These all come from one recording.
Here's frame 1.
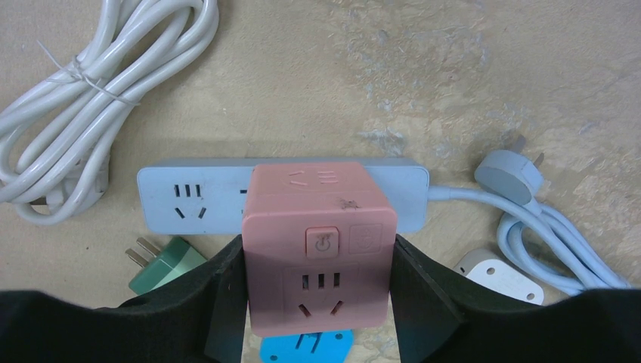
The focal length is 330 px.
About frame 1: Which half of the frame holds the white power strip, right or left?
left
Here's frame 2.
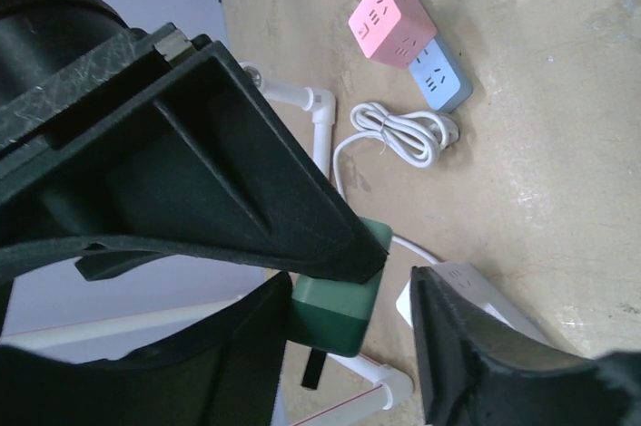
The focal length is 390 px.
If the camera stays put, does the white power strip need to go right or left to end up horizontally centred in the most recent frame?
left
